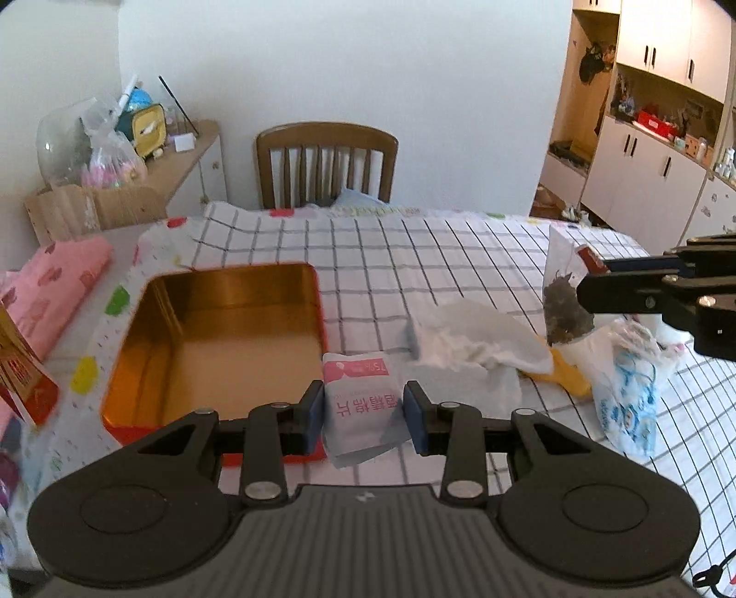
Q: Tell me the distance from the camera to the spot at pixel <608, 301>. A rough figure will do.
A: Approximately 13 centimeters
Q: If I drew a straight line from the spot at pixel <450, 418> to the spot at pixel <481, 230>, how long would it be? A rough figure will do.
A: Approximately 51 centimeters
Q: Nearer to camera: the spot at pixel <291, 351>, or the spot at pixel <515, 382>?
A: The spot at pixel <515, 382>
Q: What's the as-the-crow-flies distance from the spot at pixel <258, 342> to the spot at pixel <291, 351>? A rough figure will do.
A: Approximately 4 centimeters
